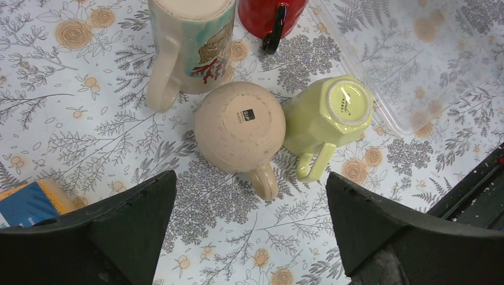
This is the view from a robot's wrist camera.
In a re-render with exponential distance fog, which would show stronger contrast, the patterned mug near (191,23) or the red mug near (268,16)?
the patterned mug
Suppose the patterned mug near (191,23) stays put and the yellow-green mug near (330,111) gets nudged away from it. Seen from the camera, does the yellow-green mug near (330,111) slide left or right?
right
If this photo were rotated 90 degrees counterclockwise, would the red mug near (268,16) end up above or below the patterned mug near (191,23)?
above
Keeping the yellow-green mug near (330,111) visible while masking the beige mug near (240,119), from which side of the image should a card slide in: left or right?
left
